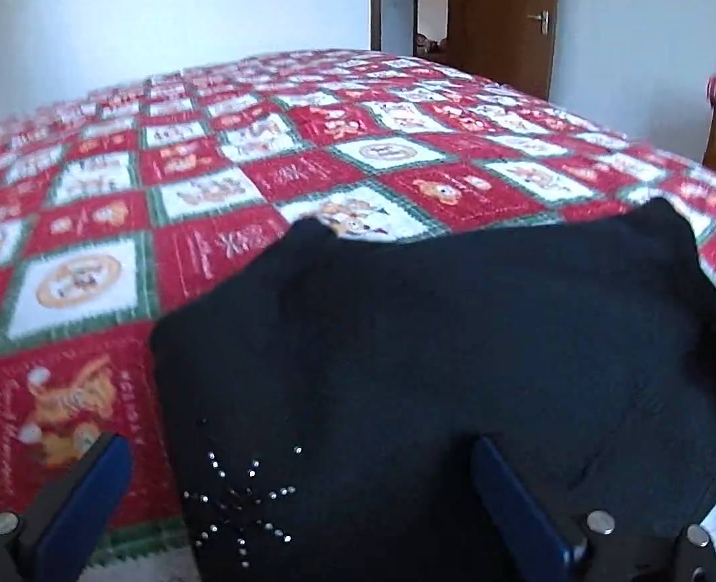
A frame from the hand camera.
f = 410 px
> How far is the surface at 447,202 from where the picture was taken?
about 277 millimeters
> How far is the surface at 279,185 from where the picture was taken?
about 309 millimeters
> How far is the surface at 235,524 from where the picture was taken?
about 99 millimeters
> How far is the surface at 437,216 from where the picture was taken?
about 262 millimeters
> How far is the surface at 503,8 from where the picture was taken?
about 2136 millimeters
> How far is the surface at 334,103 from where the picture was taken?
about 531 millimeters
